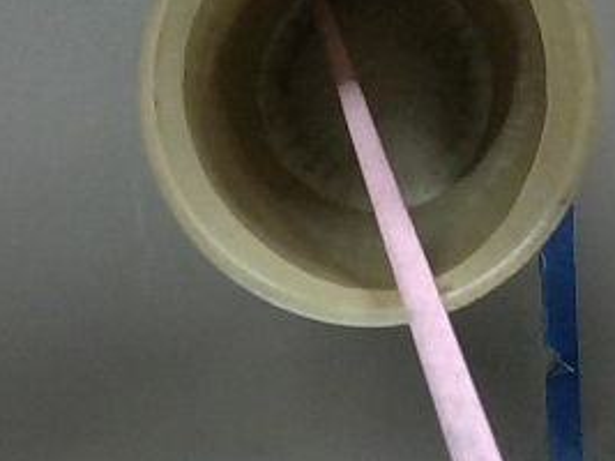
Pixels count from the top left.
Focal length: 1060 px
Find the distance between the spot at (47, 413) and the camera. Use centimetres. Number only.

33.2

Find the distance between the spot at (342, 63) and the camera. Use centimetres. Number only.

25.1

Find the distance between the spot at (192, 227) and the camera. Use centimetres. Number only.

18.6

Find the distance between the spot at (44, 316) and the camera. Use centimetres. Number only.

32.7

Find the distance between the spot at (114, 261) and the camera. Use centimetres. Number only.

32.3

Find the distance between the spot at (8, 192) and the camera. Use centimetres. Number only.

32.3

